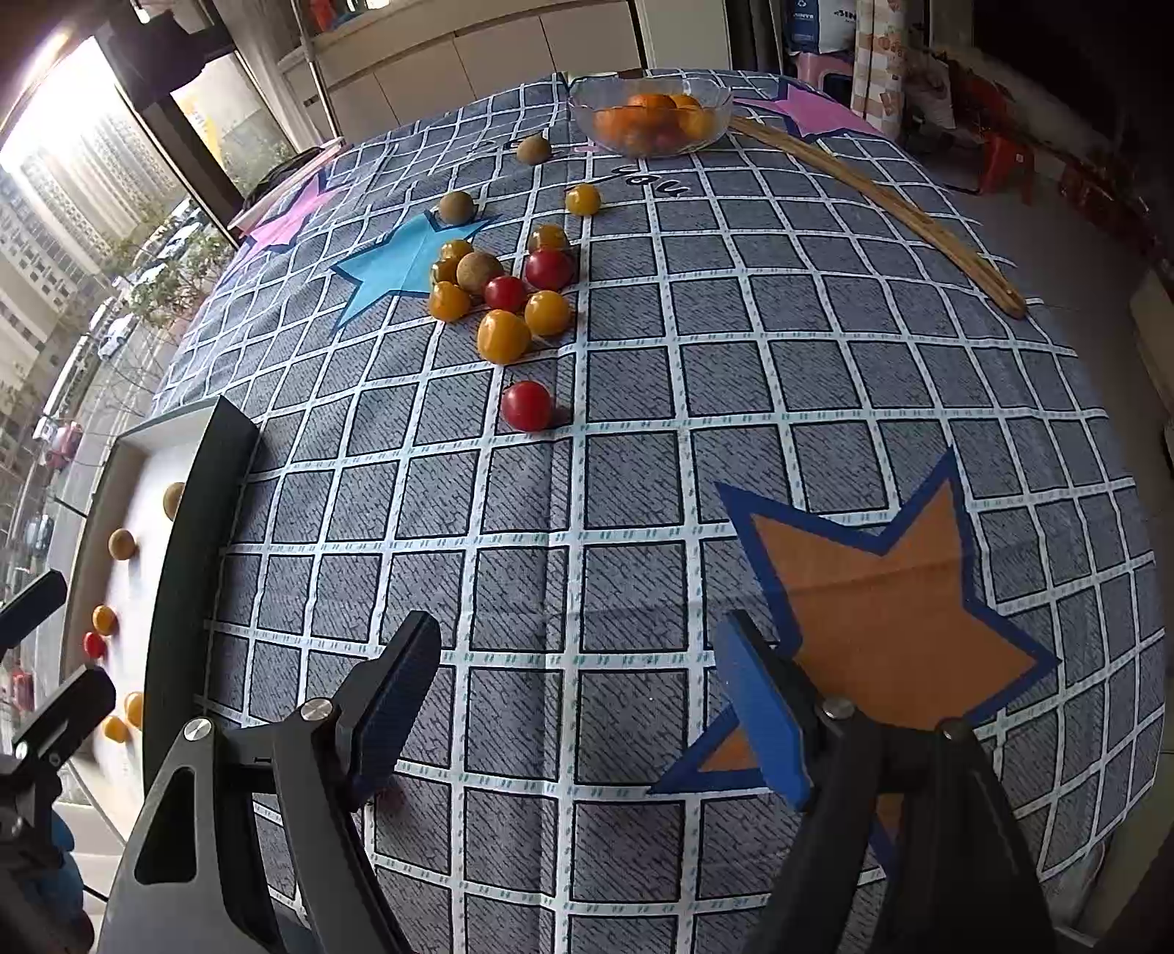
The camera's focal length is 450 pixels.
What depth does the camera see the lone red tomato at?
Roughly 168mm

how wide would u say the lone red tomato is
Roughly 20mm

how far between the lone red tomato seen at column 527, row 406 and the wooden stick seen at column 909, row 214
Roughly 279mm

